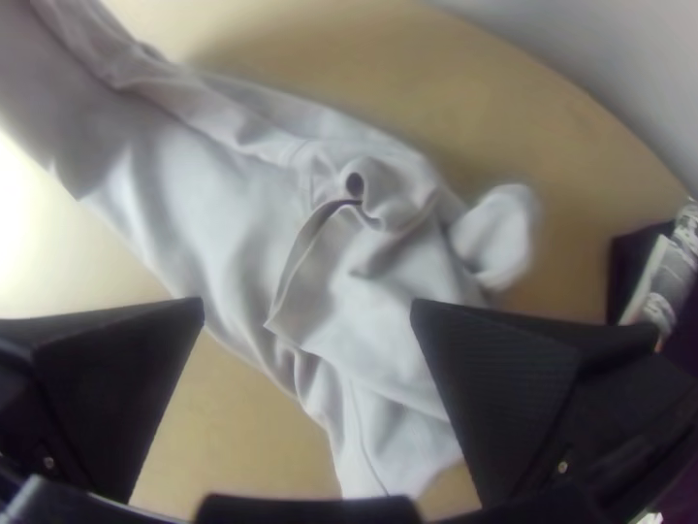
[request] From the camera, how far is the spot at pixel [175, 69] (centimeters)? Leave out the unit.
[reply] 20.5
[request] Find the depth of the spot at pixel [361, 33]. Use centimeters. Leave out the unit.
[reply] 23.6
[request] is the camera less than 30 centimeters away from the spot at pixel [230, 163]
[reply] yep
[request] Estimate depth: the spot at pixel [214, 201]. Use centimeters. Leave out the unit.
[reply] 21.0
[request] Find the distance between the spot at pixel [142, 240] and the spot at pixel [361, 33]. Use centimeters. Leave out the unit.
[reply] 24.6
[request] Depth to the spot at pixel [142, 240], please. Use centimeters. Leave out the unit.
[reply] 21.0
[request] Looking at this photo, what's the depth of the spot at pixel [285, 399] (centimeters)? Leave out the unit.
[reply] 20.8
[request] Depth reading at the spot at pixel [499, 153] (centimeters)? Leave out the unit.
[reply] 22.5
